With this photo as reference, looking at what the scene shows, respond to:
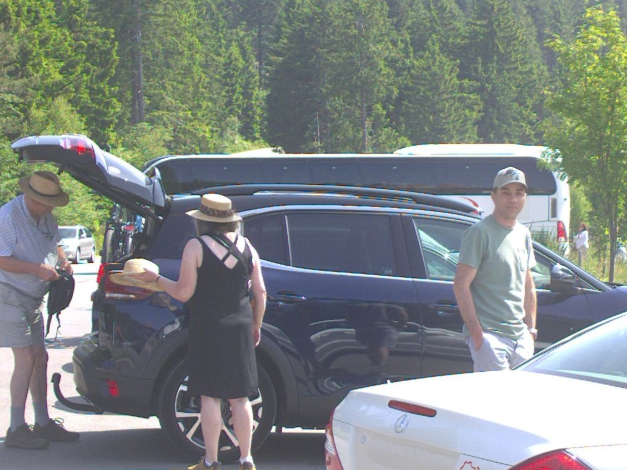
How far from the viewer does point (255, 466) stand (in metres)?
10.7

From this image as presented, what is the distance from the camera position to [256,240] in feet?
35.0

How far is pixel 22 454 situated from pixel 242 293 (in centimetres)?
213

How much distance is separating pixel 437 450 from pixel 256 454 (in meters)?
4.98

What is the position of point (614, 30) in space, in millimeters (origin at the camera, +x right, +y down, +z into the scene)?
(4316, -2912, 27250)

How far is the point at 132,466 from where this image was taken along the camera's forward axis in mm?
11283

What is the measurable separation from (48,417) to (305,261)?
79.9 inches

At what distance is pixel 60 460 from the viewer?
37.9 feet

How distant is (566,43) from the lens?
27.0 m

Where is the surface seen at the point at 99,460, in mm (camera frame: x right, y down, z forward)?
(-1303, 1363, 11562)

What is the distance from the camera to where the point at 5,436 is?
12.7 meters

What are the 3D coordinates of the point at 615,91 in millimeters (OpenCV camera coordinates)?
(4282, -2020, 26963)

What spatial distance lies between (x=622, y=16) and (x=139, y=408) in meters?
17.1

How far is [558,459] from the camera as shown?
540cm

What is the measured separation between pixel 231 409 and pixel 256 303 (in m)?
0.60

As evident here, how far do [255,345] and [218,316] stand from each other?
0.85 feet

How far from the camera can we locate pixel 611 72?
88.8 feet

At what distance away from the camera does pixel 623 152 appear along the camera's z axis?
2705 cm
